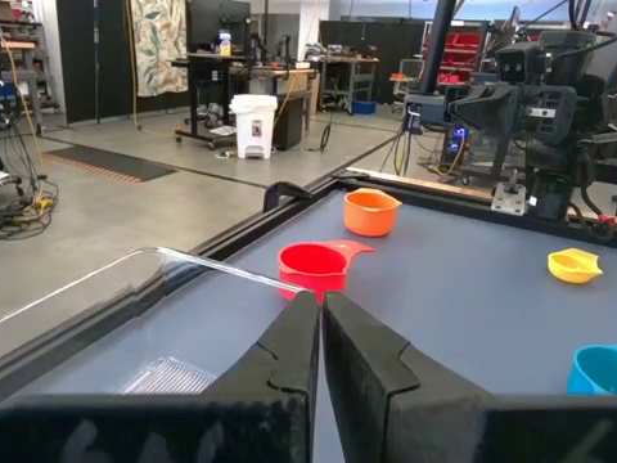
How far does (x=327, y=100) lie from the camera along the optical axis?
244.10 inches

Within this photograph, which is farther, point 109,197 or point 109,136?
point 109,136

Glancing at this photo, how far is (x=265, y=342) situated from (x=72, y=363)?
0.330 meters

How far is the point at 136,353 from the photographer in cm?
34.8

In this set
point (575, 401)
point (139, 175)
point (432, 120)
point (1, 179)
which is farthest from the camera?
point (139, 175)

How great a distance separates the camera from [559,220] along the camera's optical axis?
688 millimetres

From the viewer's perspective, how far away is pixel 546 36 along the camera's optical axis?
0.573 meters

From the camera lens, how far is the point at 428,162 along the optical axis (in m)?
3.741

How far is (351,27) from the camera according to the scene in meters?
5.718

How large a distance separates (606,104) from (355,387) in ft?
2.287

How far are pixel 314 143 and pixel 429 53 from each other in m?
3.776

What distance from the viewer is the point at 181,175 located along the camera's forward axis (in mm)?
3550

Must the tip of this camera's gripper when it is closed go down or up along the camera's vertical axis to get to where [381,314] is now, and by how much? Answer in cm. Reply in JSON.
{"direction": "down", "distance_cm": 6.7}

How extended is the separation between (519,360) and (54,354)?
40.9 cm

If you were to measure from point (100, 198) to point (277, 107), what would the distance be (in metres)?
2.205

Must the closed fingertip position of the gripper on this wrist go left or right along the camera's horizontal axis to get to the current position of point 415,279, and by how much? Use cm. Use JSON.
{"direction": "right", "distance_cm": 12.8}

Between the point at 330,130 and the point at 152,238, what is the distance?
141.75 inches

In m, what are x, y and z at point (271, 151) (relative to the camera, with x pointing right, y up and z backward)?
(-0.402, 0.865, -4.481)

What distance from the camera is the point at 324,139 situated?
4989 mm

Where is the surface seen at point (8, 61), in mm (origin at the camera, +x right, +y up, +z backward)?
(-2023, 1150, -2662)

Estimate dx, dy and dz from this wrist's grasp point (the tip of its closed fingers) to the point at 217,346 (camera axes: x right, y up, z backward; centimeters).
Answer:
(-8.4, -8.3, -25.6)

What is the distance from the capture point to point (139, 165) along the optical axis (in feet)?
12.227

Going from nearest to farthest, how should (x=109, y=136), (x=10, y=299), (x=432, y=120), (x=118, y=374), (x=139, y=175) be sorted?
(x=118, y=374) < (x=432, y=120) < (x=10, y=299) < (x=139, y=175) < (x=109, y=136)

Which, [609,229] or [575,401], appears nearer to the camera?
[575,401]

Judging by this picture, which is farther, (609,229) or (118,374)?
(609,229)

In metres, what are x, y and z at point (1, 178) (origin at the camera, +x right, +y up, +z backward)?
(-2.164, 0.378, -2.782)

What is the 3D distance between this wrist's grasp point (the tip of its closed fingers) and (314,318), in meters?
0.023
